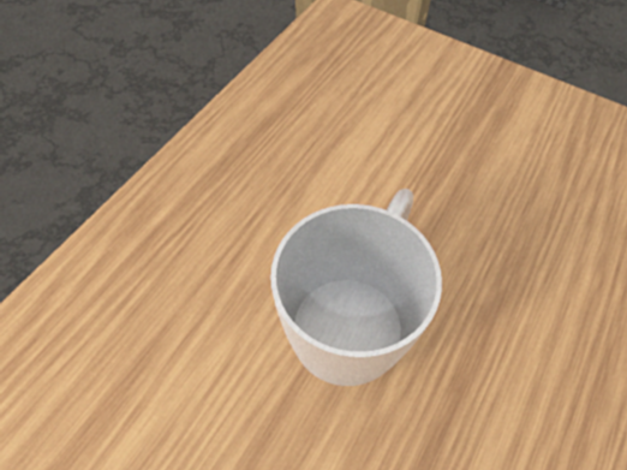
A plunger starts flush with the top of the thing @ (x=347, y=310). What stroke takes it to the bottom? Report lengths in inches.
2.9

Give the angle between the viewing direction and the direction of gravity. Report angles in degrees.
32

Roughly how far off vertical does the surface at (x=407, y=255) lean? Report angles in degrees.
3

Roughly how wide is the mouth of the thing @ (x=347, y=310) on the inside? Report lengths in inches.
3.2

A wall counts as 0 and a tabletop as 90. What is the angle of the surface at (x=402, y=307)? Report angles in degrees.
7

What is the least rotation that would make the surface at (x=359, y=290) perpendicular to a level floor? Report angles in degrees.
89

